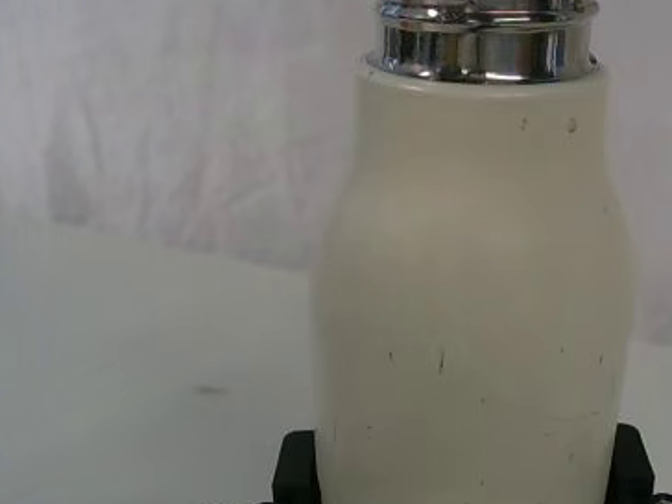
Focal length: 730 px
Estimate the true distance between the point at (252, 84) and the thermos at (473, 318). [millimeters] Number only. 502
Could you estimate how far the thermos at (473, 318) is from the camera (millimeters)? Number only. 122
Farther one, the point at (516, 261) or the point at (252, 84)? point at (252, 84)
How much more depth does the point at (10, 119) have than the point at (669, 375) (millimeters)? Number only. 294
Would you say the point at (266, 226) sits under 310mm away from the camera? No.
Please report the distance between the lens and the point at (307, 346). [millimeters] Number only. 458
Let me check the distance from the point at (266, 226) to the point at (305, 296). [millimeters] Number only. 125
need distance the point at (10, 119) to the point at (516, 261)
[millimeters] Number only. 696
